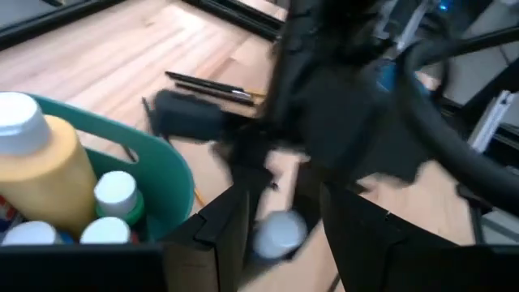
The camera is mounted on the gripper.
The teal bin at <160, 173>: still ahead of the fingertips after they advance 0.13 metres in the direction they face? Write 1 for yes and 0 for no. 0
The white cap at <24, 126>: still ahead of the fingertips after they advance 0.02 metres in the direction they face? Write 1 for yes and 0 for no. 1
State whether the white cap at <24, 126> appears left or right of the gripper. Left
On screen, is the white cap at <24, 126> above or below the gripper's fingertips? Above
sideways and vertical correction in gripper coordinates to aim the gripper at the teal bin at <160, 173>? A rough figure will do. Left: 9 centimetres, then down: 4 centimetres
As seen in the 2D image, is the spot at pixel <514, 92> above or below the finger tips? Above
